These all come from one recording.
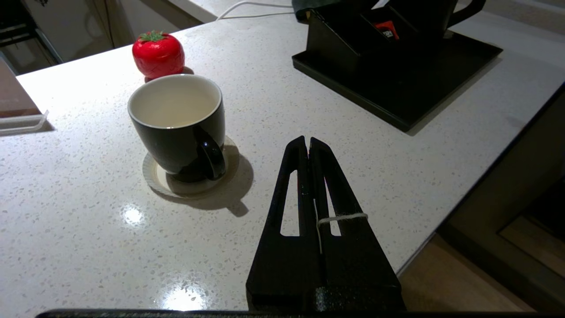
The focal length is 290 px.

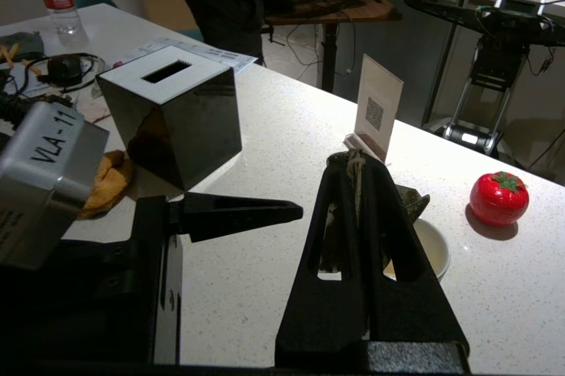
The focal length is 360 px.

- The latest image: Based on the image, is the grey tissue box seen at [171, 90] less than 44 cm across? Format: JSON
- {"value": true}
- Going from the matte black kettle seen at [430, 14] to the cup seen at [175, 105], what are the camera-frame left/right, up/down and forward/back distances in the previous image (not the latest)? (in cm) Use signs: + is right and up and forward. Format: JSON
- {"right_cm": -36.9, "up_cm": -18.9, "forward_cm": -18.1}
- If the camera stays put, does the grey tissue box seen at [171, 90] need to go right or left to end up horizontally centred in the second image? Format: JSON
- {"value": "right"}
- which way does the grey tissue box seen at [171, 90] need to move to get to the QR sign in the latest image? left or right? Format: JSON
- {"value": "right"}
